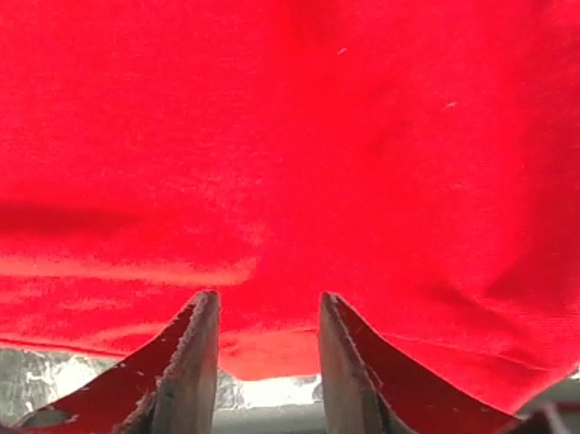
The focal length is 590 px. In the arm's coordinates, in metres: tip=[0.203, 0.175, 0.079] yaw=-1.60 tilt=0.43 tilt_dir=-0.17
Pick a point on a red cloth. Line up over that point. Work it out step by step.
Red cloth: pixel (92, 95)
Going straight down, the gripper lands at: (257, 204)
Error right in the image: about -0.053 m
Error up in the image: about 0.039 m
Image right, in the arm's axes = (cos(yaw), sin(yaw)) = (cos(-1.60), sin(-1.60)) = (-0.029, -1.000)
Image up, in the arm's axes = (-sin(yaw), cos(yaw)) = (1.000, -0.029)
Move = error right * image right + error up * image up = -0.053 * (-0.029, -1.000) + 0.039 * (1.000, -0.029) = (0.041, 0.052) m
Target = tip + move = (0.203, 0.175) + (0.041, 0.052) = (0.244, 0.227) m
Distance to move = sqrt(0.041^2 + 0.052^2) = 0.066 m
Lined up already (within 0.02 m)? 0.066 >= 0.02, so no
